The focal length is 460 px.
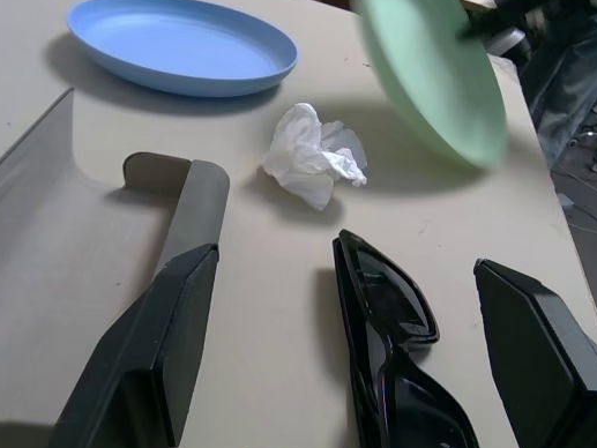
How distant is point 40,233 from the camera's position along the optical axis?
218mm

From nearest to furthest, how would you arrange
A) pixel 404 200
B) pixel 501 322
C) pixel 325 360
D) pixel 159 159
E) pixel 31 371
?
pixel 501 322
pixel 31 371
pixel 325 360
pixel 159 159
pixel 404 200

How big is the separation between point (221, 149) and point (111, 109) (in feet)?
0.278

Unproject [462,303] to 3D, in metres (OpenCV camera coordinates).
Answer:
(0.091, 0.044, 0.248)

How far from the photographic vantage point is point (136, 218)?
241mm

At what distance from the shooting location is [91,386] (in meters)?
0.074

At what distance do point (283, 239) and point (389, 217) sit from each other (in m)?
0.081

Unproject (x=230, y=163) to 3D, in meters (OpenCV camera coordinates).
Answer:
(-0.045, -0.040, 0.306)

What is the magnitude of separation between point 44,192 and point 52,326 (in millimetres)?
69

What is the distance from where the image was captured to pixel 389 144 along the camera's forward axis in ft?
1.251

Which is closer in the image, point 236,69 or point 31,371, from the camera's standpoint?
point 31,371

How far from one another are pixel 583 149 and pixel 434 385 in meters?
3.490

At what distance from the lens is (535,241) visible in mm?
313

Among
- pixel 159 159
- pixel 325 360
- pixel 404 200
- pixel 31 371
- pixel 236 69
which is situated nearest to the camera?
pixel 31 371

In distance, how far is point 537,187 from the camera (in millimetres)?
378

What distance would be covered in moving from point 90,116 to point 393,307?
0.240m

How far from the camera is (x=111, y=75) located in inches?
14.34

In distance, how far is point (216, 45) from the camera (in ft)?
1.451

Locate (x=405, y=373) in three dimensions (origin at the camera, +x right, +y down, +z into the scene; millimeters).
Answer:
(42, 59, 175)

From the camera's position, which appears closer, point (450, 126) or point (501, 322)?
point (501, 322)

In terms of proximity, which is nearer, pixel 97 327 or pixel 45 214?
pixel 97 327

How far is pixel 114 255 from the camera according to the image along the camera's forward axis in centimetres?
21.8

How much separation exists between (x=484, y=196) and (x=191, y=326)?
11.87 inches
